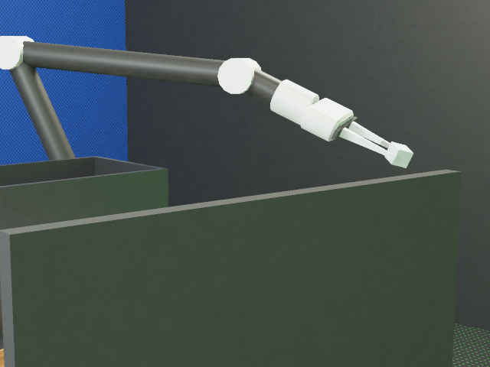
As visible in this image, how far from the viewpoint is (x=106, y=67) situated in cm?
142.3

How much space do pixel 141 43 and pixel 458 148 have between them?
2.092 m

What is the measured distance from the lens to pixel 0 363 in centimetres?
106.9

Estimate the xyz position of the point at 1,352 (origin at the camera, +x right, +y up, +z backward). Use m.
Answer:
(-0.305, -0.211, -1.069)

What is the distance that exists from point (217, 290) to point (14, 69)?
858mm

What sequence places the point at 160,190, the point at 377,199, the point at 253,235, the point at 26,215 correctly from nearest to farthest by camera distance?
the point at 253,235 < the point at 377,199 < the point at 26,215 < the point at 160,190

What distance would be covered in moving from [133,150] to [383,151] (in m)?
4.100

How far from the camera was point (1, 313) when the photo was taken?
3.684 ft

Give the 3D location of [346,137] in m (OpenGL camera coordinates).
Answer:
(0.156, 0.071, -1.315)

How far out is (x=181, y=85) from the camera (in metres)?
5.009

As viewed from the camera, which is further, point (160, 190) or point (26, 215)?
point (160, 190)

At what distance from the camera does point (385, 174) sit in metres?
4.290

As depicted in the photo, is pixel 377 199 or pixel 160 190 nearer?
pixel 377 199

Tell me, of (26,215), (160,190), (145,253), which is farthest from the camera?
(160,190)

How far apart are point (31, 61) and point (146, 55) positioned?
0.207 metres

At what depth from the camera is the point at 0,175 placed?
130.4cm

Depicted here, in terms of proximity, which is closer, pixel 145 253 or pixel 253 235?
pixel 145 253

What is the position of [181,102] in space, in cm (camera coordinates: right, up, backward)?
(-37.6, 47.5, -502.6)

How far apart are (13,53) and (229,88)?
0.384m

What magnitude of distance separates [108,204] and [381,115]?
3.193m

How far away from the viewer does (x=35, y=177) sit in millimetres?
1344

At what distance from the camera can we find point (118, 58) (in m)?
1.416

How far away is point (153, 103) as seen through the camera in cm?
515.6
